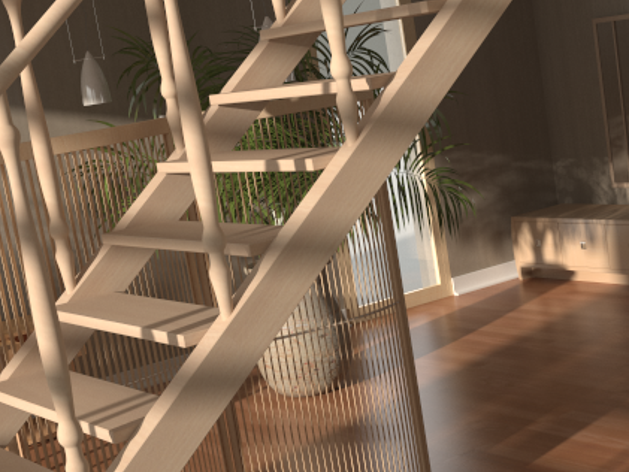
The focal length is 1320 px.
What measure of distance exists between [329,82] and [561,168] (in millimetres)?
6302

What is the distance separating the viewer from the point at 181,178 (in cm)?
405

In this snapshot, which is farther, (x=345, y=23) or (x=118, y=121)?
(x=118, y=121)

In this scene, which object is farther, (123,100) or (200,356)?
(123,100)

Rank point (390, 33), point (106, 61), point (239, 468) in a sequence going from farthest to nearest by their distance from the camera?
point (390, 33), point (106, 61), point (239, 468)

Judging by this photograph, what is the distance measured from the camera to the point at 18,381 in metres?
3.73

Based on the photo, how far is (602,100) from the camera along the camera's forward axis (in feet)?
29.7

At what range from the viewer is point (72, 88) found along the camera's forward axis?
7.70 meters

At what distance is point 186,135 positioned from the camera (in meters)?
3.04

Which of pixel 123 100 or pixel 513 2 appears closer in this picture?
pixel 123 100

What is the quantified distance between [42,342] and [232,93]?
131 cm

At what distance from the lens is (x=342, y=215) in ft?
10.6

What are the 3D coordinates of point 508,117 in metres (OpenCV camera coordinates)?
(1.38, -0.85, 9.40)

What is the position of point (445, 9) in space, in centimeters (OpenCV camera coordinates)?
(34, -58, 344)

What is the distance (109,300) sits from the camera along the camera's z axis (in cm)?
377

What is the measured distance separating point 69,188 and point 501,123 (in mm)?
3212

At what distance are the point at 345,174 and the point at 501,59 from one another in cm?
633

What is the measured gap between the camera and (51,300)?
287 cm

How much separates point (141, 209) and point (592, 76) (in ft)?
18.9

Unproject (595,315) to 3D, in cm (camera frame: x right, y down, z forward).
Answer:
(169, 48, 784)

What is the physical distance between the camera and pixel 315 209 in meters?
3.20

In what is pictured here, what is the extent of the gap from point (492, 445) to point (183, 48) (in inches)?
125

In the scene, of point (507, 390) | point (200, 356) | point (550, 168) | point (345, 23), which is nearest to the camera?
point (200, 356)
